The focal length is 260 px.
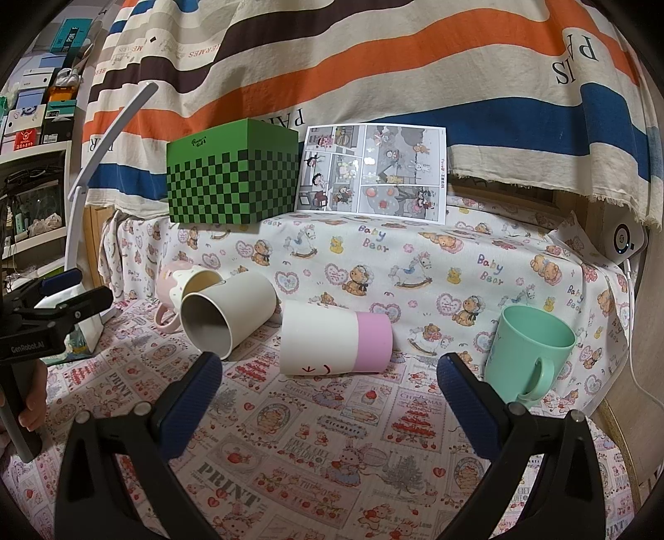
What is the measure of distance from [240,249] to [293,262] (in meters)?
0.078

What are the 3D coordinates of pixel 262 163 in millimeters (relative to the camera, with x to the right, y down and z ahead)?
(-84, -143, 284)

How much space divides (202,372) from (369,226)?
228 mm

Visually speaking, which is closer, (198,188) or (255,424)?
(255,424)

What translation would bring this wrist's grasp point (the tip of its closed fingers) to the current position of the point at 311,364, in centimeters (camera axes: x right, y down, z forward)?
(-1.8, 4.0, 9.3)

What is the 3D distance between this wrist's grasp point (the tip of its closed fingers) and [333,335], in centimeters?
9.7

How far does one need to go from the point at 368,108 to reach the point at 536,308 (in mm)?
365

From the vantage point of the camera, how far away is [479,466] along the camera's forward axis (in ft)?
0.444

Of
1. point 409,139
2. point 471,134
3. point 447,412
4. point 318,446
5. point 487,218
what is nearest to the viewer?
point 318,446

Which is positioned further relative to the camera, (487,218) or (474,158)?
(487,218)

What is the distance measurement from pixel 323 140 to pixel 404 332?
310 millimetres

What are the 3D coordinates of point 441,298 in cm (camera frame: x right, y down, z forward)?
(11.9, 2.0, 25.5)

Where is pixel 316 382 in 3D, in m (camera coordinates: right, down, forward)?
(-0.014, 0.104, 0.245)

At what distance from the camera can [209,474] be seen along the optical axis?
130 mm

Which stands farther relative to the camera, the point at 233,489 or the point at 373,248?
the point at 373,248

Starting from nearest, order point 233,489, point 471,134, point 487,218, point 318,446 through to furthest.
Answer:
point 233,489, point 318,446, point 471,134, point 487,218

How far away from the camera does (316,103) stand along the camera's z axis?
35.5 cm

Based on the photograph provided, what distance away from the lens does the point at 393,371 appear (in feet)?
0.860

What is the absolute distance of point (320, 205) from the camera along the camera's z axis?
367 mm

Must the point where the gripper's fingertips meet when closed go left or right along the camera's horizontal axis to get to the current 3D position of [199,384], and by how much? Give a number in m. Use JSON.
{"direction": "left", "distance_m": 0.049}

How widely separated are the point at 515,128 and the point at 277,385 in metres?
0.395

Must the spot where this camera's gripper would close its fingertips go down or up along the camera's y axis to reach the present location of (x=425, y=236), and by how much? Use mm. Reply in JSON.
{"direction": "up", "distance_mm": 81}

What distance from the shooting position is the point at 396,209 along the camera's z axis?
1.103 feet

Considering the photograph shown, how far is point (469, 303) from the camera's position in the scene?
0.805 ft

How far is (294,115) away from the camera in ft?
1.226

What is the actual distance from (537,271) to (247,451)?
0.320 m

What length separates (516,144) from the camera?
0.208 metres
